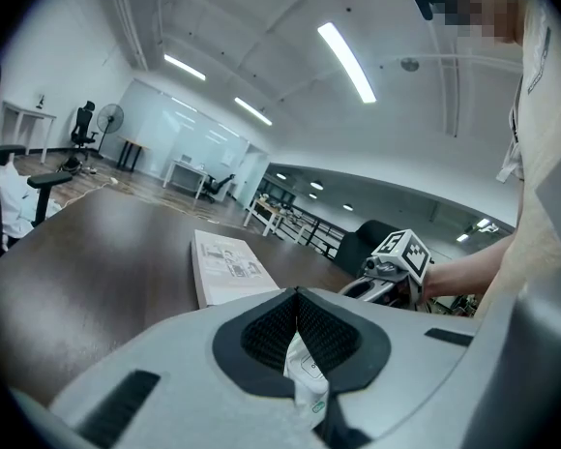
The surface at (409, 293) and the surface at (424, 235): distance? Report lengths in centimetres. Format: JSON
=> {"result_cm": 450.7}
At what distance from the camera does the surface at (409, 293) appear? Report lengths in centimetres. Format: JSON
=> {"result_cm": 16.3}
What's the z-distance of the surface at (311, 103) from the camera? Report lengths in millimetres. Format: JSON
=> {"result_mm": 2943}
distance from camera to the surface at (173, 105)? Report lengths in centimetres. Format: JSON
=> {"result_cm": 295.7}
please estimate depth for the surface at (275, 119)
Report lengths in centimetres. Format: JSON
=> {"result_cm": 421.2}
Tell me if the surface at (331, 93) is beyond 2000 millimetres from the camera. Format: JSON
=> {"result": true}
